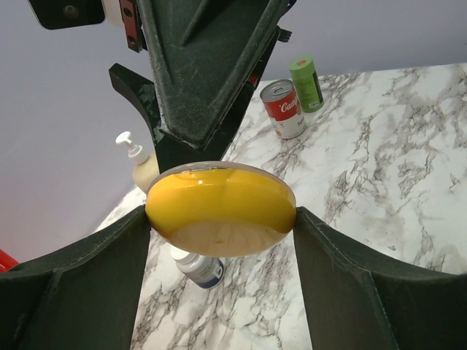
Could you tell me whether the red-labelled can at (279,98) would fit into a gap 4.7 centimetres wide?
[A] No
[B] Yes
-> A
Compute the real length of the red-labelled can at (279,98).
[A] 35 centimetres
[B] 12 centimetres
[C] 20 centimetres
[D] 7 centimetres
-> B
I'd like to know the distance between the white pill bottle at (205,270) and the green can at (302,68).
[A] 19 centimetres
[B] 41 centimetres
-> B
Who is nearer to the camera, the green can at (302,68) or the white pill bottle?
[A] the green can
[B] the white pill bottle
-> B
